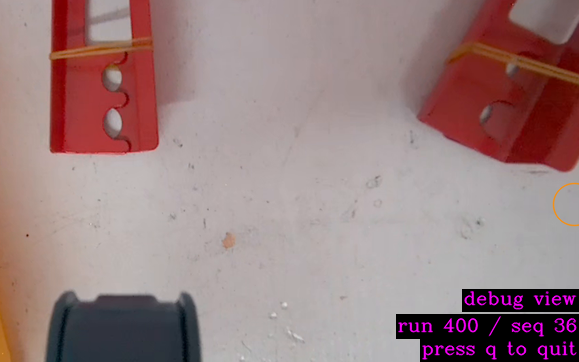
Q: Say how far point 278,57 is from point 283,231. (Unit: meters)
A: 0.069m
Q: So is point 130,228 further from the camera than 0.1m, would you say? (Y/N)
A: Y
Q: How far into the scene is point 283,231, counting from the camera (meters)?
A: 0.205m
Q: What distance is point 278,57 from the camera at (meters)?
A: 0.201m
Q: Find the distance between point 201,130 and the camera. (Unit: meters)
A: 0.198m
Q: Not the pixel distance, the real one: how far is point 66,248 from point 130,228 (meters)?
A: 0.032m
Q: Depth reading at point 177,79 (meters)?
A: 0.196m
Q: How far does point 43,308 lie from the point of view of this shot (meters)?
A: 0.192m
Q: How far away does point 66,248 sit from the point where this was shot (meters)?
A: 0.192m
